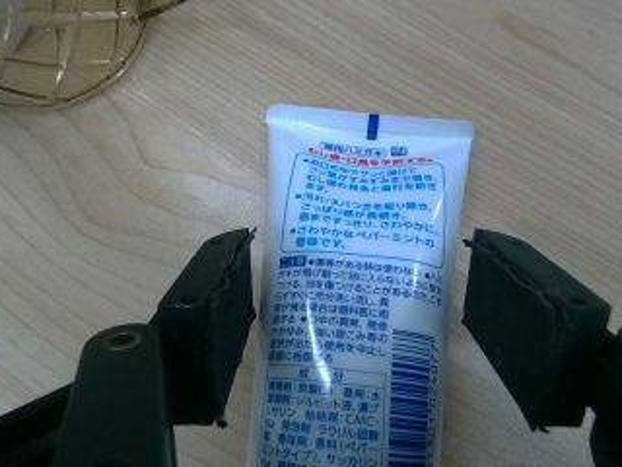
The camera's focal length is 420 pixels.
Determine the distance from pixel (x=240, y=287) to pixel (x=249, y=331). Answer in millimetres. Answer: approx. 14 millimetres
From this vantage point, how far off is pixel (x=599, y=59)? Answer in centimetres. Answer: approx. 13.5 centimetres
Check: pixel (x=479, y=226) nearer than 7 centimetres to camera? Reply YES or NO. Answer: NO
